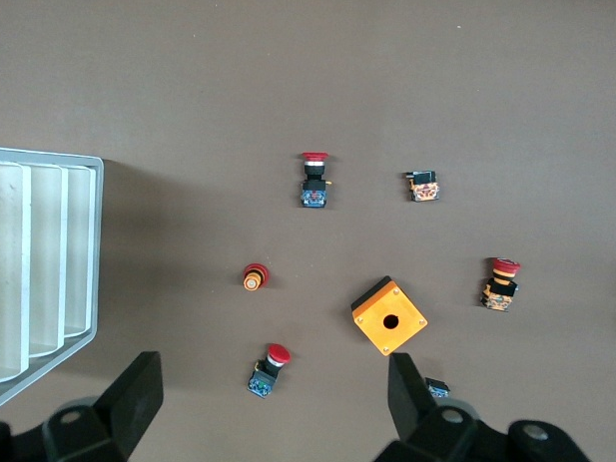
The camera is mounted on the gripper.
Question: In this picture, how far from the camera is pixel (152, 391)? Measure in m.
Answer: 0.143 m

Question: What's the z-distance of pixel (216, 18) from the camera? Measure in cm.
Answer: 54.7 cm

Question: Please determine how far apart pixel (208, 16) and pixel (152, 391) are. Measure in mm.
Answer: 550 mm

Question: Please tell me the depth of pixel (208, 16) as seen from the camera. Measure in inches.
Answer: 21.5 in

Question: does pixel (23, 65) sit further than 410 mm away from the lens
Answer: yes

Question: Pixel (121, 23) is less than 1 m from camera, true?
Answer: yes

